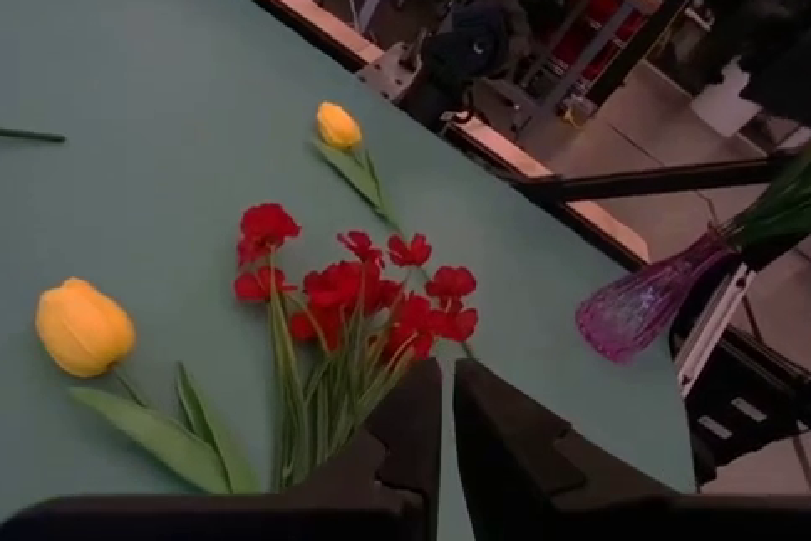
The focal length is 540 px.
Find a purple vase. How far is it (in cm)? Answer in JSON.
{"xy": [624, 317], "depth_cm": 50.1}
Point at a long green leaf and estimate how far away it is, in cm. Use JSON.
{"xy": [158, 434], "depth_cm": 25.5}
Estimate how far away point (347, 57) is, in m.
0.636
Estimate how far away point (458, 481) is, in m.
0.337
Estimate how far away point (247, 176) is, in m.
0.417
